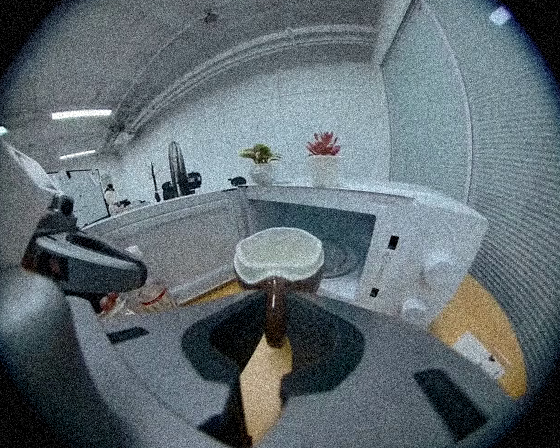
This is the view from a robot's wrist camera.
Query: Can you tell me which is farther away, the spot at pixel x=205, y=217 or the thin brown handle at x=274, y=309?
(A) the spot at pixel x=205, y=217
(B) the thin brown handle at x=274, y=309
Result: (A)
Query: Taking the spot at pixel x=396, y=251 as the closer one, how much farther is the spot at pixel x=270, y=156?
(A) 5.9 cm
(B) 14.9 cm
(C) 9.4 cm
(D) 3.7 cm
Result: (C)
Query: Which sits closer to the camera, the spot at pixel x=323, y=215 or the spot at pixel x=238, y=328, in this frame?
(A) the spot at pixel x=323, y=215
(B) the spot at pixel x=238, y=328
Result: (B)
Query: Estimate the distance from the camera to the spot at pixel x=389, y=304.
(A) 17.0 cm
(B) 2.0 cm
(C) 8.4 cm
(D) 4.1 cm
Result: (A)
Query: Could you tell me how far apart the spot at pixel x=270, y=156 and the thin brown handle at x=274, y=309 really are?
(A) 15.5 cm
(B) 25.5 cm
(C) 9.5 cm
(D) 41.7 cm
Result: (B)
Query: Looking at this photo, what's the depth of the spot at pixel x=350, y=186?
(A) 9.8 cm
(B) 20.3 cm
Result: (B)
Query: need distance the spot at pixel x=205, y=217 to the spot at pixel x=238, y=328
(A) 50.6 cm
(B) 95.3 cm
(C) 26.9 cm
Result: (C)
